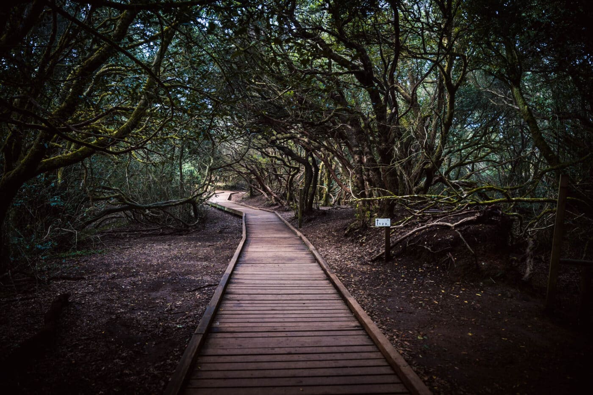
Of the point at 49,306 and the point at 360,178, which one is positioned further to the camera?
the point at 360,178

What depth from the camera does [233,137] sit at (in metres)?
10.3

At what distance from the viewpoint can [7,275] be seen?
5109 millimetres

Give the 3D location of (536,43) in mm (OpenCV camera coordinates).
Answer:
(3997, -2565, 5027)

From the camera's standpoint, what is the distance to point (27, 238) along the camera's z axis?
593cm

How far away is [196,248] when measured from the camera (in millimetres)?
9062

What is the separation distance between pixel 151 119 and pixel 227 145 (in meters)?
14.4

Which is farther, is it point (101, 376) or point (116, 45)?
point (101, 376)

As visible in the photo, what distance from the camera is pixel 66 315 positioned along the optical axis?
4.03 meters

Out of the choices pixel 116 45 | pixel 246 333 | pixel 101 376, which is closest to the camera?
pixel 116 45

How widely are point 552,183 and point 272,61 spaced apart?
236 inches

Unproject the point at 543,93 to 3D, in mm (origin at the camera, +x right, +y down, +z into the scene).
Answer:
(6854, -2900, 8383)

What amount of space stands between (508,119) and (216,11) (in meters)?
11.5

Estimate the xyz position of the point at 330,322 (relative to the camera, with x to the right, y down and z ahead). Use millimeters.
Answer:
(432, 1611, 3871)

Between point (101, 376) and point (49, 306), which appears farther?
point (49, 306)

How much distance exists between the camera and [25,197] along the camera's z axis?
607 centimetres

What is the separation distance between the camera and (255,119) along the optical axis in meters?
9.91

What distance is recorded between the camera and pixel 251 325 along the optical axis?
3.80 metres

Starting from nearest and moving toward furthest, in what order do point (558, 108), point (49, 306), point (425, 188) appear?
point (49, 306) < point (558, 108) < point (425, 188)

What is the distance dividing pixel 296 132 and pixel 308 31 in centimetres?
383

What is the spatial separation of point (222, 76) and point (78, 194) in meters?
4.78

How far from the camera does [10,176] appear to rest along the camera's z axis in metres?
4.21

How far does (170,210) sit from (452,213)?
10.4 metres
